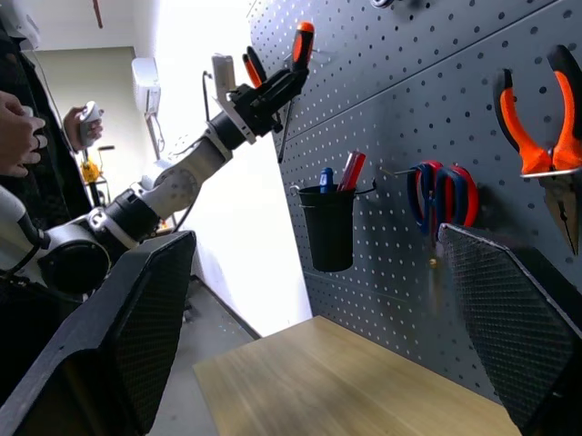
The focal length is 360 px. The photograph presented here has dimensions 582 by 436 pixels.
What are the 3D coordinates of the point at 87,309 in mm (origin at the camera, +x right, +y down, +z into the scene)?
(-36, 17, 65)

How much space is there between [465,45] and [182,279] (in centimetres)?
35.7

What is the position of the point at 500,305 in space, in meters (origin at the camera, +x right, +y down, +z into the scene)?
(0.046, 0.019, 0.077)

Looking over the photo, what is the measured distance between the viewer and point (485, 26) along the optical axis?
0.311 m

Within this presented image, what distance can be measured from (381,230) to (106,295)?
0.479m

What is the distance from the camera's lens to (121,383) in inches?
2.44

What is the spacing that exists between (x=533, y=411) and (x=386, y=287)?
1.615 ft

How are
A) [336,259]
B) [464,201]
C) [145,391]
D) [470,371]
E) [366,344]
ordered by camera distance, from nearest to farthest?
[145,391] < [464,201] < [470,371] < [336,259] < [366,344]

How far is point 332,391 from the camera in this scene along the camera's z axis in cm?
52.2

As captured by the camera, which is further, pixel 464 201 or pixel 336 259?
pixel 336 259

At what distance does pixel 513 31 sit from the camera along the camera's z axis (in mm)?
292

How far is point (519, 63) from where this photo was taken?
0.961 feet

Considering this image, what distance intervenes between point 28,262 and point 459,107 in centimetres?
45.6

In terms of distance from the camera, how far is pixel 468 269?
3.56 inches

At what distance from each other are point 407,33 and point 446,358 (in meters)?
0.402

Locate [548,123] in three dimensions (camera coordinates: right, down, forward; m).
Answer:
(0.209, -0.075, 0.283)

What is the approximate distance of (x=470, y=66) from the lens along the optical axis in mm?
332

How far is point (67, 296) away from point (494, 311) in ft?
1.346

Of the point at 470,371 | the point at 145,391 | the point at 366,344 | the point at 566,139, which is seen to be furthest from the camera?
the point at 366,344

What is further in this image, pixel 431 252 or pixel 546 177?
pixel 431 252

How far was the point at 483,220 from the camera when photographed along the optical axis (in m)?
0.356

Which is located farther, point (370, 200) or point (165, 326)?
point (370, 200)

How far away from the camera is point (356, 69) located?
47.9cm
